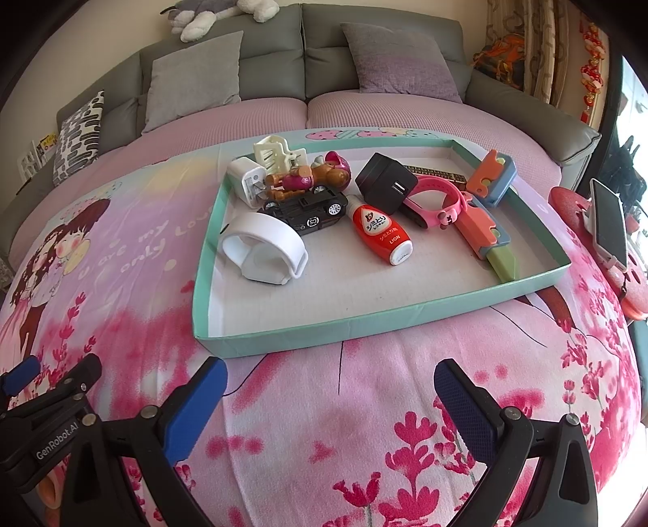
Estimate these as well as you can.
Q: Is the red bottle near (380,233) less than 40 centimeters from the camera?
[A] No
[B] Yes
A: [B] Yes
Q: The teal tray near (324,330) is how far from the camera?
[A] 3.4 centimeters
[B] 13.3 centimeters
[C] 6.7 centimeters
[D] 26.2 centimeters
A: [B] 13.3 centimeters
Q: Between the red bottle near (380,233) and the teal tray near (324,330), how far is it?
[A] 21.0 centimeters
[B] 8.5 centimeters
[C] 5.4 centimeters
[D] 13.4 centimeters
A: [B] 8.5 centimeters
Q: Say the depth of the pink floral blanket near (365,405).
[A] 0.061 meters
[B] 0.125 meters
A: [B] 0.125 meters
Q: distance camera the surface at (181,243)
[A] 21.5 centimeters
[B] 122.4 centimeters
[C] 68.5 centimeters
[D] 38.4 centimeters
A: [A] 21.5 centimeters
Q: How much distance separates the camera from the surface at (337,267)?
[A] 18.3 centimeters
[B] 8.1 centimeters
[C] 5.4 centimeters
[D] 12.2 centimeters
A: [A] 18.3 centimeters
